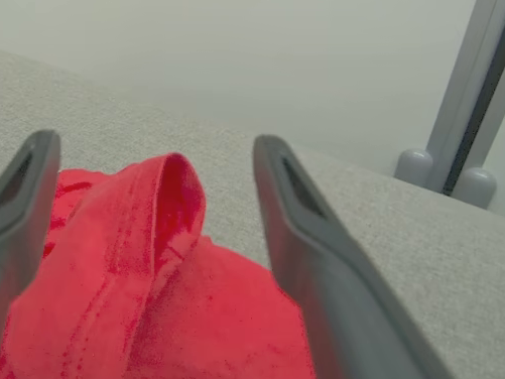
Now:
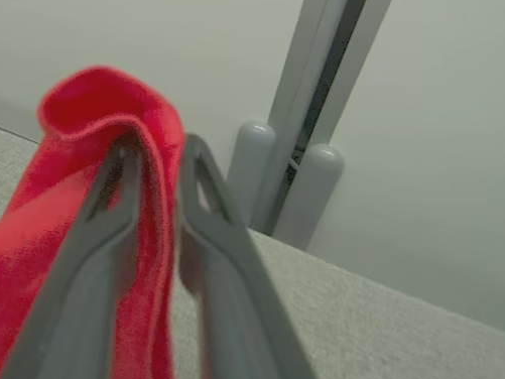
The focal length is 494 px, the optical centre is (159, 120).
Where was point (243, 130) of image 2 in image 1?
[403, 156]
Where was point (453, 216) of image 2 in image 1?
out of view
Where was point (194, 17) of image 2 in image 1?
[365, 65]
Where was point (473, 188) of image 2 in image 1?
out of view
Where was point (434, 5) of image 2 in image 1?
out of view
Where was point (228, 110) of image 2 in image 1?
[389, 141]
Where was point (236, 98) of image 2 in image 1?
[397, 130]
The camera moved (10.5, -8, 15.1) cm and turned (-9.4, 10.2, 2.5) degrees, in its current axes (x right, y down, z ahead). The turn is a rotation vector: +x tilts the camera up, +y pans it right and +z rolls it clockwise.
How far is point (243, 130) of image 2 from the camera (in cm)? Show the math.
Same point in image 1: (403, 156)
Lens distortion: small
Without the rotation = (403, 156) rotated by (9.4, -10.2, -2.5) degrees = (301, 67)
Disparity in y = 67 - 130 = -63 px
Pixels from centre = 67 - 120 = -53 px
Depth = (focal length * move down - pixels from centre * move ahead) / disparity = (494 * (-8) - (-53) * 15.1) / (-63) = (-3952 - (-800.3)) / (-63) = -3151.7 / (-63) = 50.0 cm
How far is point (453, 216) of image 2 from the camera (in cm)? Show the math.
Same point in image 1: out of view, so can't triangulate
Depth by eye ~ 46.0 cm
